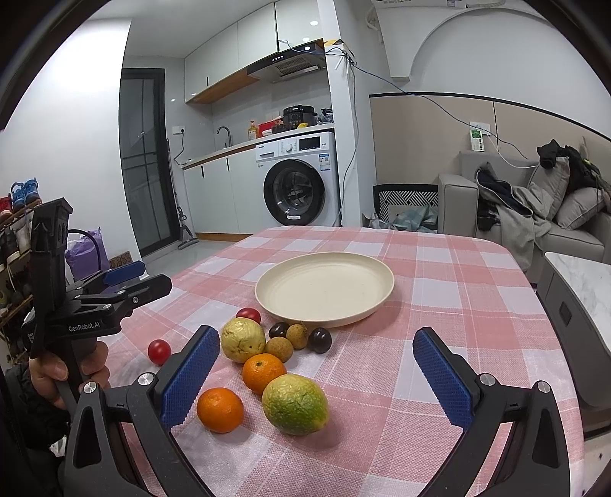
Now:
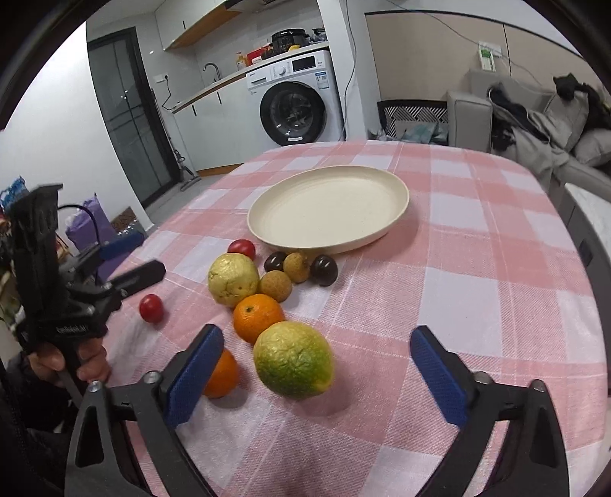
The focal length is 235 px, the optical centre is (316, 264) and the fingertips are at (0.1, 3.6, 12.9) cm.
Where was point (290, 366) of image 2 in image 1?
[296, 405]
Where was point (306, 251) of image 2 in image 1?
[306, 324]
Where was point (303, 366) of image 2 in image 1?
[306, 405]
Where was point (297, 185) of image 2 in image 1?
[299, 266]
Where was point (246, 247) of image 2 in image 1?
[253, 315]
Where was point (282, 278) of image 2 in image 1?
[285, 342]
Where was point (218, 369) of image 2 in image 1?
[224, 409]
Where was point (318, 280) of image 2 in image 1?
[315, 348]
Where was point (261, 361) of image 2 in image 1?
[272, 401]
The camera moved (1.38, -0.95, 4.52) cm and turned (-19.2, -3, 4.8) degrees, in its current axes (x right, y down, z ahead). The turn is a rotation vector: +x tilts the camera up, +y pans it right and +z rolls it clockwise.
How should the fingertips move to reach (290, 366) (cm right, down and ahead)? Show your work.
Match in image 1: (296, 405)
Lens distortion: too large to triangulate
Depth by eye: about 11.3 cm
Right of the camera: about -1.4 cm
Down from the camera: about 5.3 cm
Offset = (right, down, depth) - fingertips = (-1.4, 5.3, 11.3) - (0.1, 3.6, 12.9) = (-1.5, 1.7, -1.6) cm
Between the fingers? maybe
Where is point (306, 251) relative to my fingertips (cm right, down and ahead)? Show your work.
Match in image 1: (306, 324)
Lens distortion: small
With the camera's turn undone = (306, 324) rotated by (19.2, 3, -4.8) degrees = (320, 244)
Parallax in x = 320 - 306 = 14 px
Pixels from centre = 320 - 316 = 4 px
Depth = (focal length * move right - pixels from centre * move ahead) / parallax = (235 * 1.38 - 4 * 4.52) / 14 = (324.3 - 18.08) / 14 = 306.22 / 14 = 21.9 cm
Right of the camera = (x - centre x) * depth / focal length = (306 - 316) * 21.9 / 235 = -0.9 cm
Down from the camera = (y - centre y) * depth / focal length = (251 - 264) * 21.9 / 235 = -1.2 cm
Offset = (right, down, depth) - fingertips = (-0.9, -1.2, 21.9) - (0.1, 3.6, 12.9) = (-1.0, -4.8, 9.0) cm
Between the fingers? no
